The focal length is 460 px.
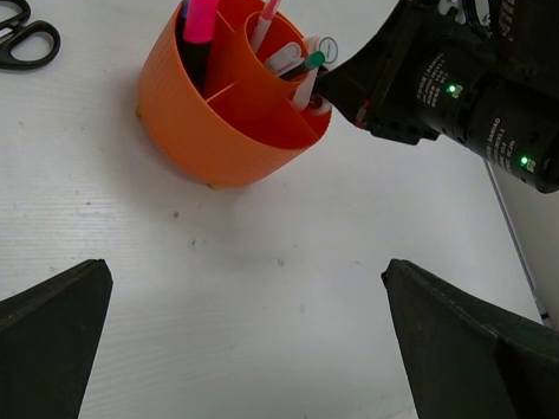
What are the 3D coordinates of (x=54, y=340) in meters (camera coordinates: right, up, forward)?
(-0.054, -0.031, 0.108)

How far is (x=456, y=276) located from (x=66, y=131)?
0.48m

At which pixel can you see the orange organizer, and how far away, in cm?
[227, 129], 31.4 cm

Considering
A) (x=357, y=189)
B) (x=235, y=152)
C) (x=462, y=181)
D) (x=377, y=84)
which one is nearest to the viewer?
(x=377, y=84)

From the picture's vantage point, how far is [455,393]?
99mm

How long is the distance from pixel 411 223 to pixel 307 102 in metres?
0.27

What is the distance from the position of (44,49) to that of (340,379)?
1.237 feet

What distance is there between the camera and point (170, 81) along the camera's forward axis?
321 millimetres

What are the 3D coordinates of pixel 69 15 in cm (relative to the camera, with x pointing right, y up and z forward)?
(-17.7, 16.3, 38.5)

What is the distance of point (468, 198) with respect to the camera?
691 mm

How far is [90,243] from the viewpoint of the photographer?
1.076 ft

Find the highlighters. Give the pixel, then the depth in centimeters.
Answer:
(199, 13), 31.8 centimeters

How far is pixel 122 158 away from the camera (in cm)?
36.8

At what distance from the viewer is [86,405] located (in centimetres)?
28.9

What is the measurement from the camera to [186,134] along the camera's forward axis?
0.33 m

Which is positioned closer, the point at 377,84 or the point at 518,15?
the point at 518,15

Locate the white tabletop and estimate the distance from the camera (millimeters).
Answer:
(62, 188), 329 millimeters

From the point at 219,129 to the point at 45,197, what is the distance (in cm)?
13.2

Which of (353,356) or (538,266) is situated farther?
(538,266)

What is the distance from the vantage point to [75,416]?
12.1 centimetres
